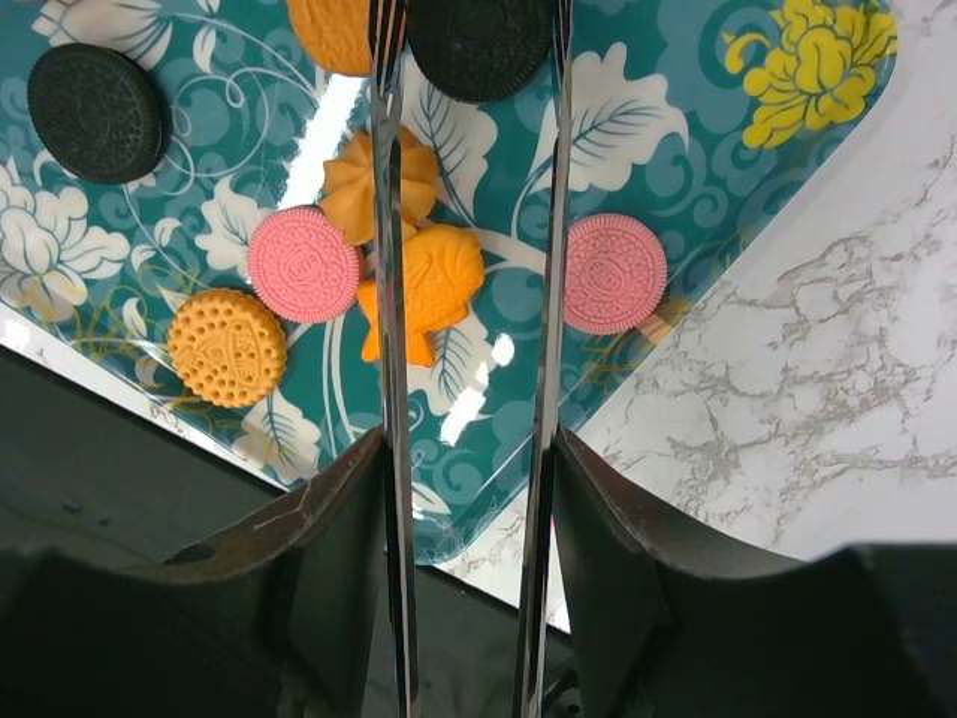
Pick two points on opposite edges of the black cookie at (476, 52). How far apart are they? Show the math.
True size ≈ 4.4 cm
Opposite edges: (413, 52), (549, 52)
Apparent size = 549 - 413 = 136 px
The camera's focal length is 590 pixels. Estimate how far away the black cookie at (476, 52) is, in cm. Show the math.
Distance from the camera = focal length · true size / apparent size = 590 · 4.4 / 136 = 19.1 cm
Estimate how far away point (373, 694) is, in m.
0.299
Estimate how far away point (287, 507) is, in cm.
9.3
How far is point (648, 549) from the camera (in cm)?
7.4
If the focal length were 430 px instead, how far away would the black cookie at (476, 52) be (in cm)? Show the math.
Distance from the camera = focal length · true size / apparent size = 430 · 4.4 / 136 = 13.9 cm
